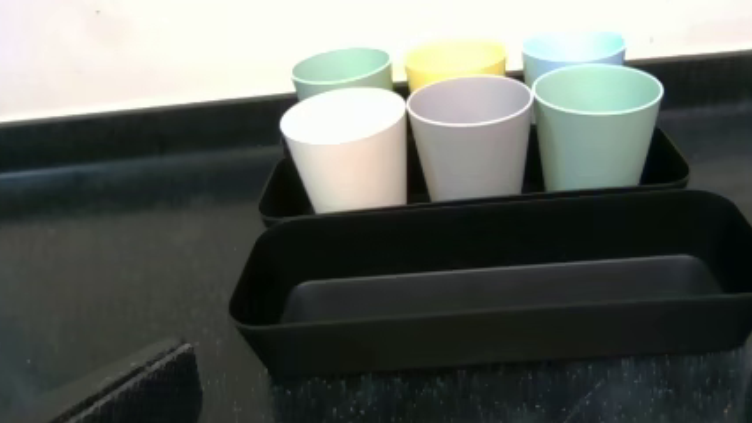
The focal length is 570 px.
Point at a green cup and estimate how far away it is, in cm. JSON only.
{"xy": [596, 99], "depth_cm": 38.5}
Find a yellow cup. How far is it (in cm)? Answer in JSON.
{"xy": [427, 66], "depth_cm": 44.0}
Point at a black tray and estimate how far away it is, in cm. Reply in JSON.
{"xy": [634, 272], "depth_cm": 33.7}
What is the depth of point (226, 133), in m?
0.533
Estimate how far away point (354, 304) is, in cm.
33.6
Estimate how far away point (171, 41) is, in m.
0.519
